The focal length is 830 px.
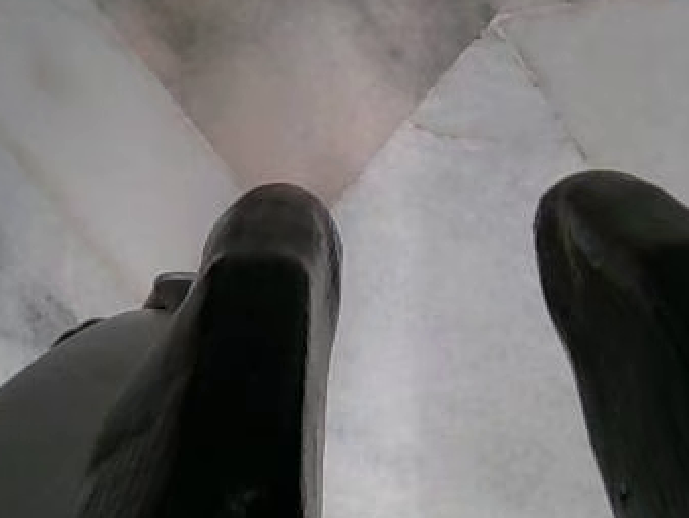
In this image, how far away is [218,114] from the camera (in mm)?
611

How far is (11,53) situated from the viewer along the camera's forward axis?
0.60 metres

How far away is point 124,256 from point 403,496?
28.6 cm

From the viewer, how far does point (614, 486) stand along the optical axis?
0.08 m

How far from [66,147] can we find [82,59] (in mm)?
67

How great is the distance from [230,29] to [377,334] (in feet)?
0.84

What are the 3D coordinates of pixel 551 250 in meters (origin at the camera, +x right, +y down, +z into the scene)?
(0.024, -0.001, 0.097)

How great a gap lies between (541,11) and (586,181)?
1.806 ft

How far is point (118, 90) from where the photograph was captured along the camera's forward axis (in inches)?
23.86

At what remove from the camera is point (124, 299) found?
2.072 feet

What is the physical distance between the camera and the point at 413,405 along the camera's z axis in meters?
0.65

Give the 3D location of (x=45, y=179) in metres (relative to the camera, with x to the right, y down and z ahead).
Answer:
(-0.228, -0.060, 0.615)

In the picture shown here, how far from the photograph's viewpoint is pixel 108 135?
61.1 cm

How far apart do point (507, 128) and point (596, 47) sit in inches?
3.54

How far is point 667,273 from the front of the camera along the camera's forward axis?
0.244 ft

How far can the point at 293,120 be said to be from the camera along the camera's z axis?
2.014 ft

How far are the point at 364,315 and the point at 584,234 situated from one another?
55.4 centimetres

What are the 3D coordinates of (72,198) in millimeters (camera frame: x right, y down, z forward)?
(-208, -46, 618)
